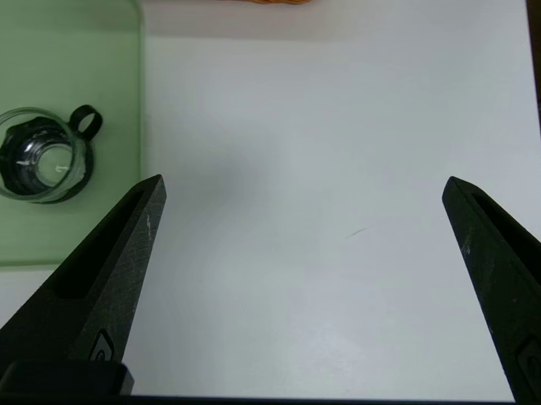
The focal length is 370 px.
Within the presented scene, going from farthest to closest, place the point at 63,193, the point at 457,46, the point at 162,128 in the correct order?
the point at 457,46 → the point at 162,128 → the point at 63,193

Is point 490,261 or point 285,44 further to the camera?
point 285,44

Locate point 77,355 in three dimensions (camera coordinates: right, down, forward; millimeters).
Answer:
(-34, 27, 64)

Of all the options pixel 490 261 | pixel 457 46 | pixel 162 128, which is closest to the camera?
pixel 490 261

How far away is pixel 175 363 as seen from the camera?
325mm

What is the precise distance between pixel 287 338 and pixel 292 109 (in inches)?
8.67

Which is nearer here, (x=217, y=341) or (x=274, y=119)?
(x=217, y=341)

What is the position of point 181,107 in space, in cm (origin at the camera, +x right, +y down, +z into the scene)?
(-8.7, -9.3, 35.5)

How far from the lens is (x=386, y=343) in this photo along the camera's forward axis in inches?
13.43

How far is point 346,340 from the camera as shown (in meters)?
0.339

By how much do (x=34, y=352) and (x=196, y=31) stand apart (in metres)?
0.365

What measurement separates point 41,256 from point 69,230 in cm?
3.3

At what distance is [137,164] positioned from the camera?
0.344 metres

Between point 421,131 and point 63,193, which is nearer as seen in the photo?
point 63,193

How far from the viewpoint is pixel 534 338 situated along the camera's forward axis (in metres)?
0.075

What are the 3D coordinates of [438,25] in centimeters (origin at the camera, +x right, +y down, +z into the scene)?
(17.9, -19.0, 38.8)

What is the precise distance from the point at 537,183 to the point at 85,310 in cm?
43.6

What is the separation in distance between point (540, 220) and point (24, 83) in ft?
1.723

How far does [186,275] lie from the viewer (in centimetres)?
33.6

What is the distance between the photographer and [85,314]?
2.72 inches

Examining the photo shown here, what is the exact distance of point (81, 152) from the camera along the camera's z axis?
1.017ft

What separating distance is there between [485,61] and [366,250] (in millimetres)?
242

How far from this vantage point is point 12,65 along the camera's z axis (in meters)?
0.346
